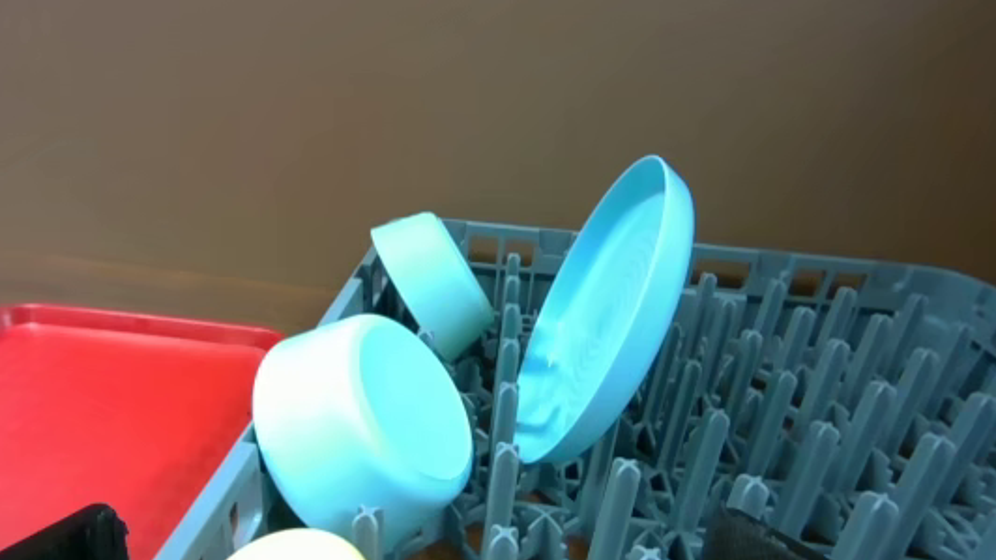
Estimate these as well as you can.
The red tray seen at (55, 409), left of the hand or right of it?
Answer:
left
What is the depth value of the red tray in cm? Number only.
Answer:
43.4
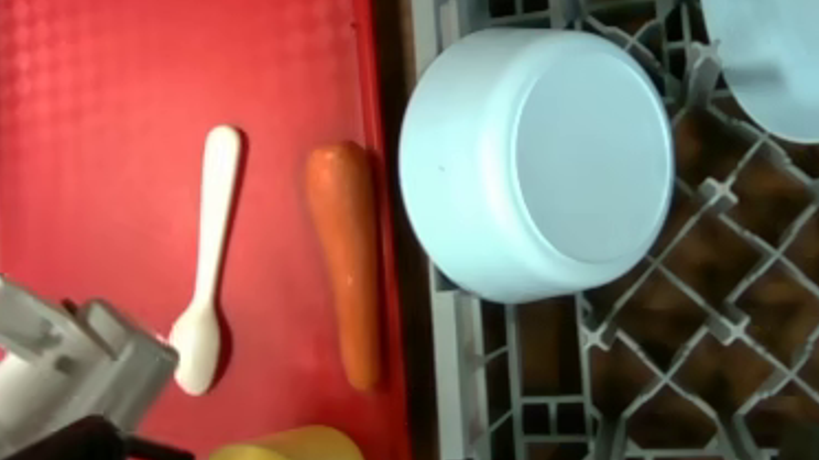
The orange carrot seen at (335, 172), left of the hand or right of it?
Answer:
left
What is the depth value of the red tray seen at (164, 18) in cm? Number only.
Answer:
44.7
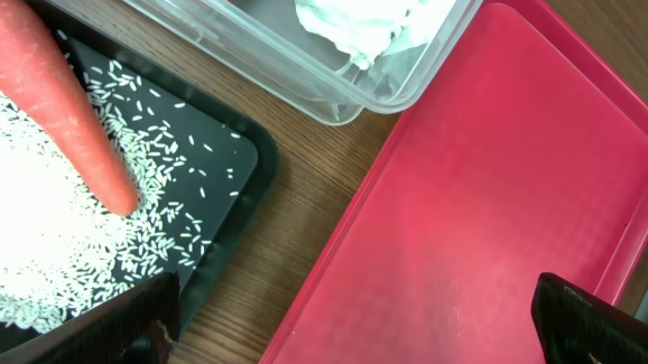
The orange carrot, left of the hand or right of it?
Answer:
left
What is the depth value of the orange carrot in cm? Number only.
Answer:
18.6
